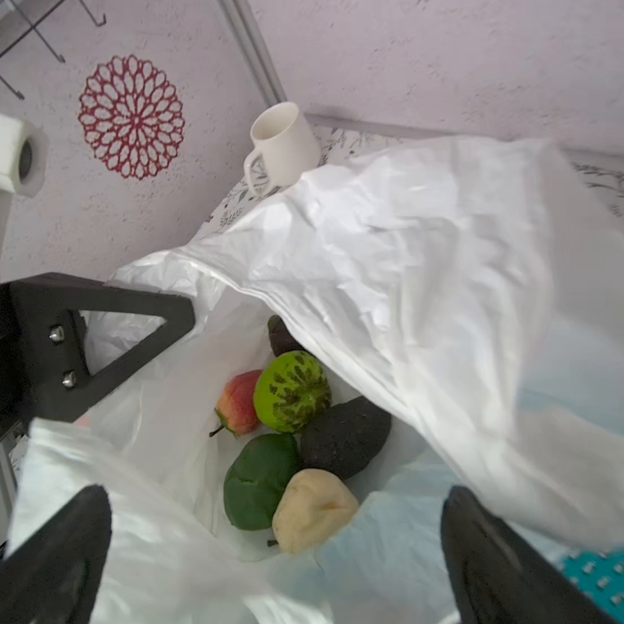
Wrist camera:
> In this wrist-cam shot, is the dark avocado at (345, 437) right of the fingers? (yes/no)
Yes
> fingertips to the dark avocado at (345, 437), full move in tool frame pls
Right by 0.062m, down by 0.167m, forward by 0.179m
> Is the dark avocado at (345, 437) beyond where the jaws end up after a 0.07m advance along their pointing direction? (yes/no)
Yes
